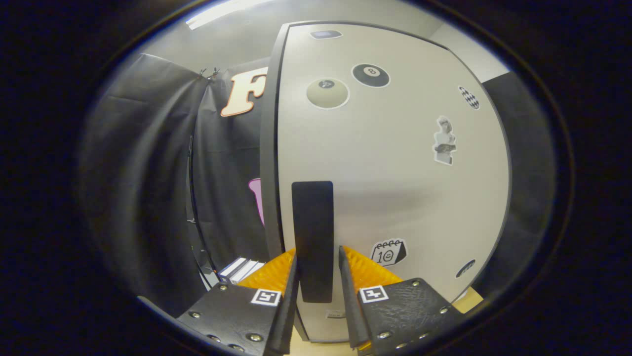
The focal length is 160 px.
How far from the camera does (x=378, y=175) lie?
141 mm

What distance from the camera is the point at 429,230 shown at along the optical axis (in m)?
0.14

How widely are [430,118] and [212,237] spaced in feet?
3.00

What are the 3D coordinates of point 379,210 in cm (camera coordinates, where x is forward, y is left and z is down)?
(14.3, -5.6, 2.8)

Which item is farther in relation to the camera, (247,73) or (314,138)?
(247,73)

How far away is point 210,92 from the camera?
0.61 meters

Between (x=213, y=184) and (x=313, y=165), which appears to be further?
(x=213, y=184)

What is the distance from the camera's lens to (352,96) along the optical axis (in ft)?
0.45

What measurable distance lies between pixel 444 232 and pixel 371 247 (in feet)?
0.32

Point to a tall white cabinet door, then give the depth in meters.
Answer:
[395, 173], 0.140 meters

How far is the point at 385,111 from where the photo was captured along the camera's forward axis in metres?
0.14

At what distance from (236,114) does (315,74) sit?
25.20 inches

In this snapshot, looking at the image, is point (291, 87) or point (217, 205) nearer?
point (291, 87)

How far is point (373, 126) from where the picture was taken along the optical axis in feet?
0.46

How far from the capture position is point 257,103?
596mm

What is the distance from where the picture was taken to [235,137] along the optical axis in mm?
617

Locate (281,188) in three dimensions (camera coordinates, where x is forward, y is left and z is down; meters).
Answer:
(0.143, 0.034, 0.004)

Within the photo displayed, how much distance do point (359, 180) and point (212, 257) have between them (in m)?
0.91
